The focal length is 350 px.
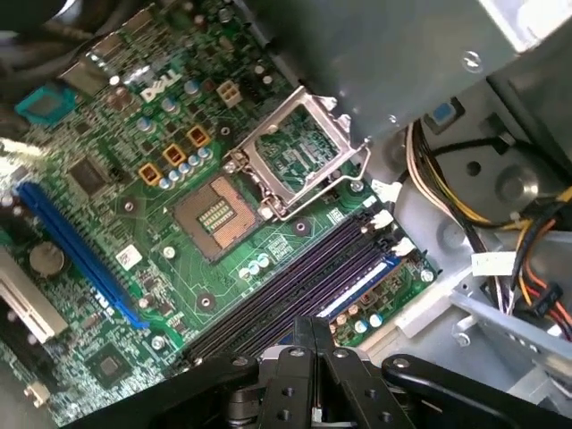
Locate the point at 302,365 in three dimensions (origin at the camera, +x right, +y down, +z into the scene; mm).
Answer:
(5, 44, 105)

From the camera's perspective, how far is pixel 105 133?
0.701 ft

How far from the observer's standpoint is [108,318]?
21.7cm

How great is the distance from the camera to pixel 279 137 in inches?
8.55

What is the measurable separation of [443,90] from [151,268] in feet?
0.606

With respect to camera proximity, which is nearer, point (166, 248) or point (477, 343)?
point (166, 248)

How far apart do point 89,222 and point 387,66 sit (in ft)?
0.620

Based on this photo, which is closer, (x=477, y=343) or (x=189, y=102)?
(x=189, y=102)

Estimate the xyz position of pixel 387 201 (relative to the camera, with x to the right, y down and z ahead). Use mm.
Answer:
(63, -11, 220)

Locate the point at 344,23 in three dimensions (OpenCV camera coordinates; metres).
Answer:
(0.022, -0.075, 0.134)

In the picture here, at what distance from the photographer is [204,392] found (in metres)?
0.092

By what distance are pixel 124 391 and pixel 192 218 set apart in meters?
0.117

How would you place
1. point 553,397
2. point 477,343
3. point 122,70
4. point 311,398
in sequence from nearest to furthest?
point 311,398 < point 553,397 < point 122,70 < point 477,343

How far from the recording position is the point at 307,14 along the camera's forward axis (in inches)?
6.11

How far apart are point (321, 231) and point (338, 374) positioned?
0.413 feet

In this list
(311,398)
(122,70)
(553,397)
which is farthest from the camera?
(122,70)

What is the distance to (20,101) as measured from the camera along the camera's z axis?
0.528 ft

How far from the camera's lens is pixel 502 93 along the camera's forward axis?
0.231m

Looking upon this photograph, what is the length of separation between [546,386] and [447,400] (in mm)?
139

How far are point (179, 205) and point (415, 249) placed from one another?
0.147m

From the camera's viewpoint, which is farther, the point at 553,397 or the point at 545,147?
the point at 545,147

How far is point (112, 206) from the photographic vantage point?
0.215m

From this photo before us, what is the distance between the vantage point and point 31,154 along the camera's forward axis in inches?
8.37
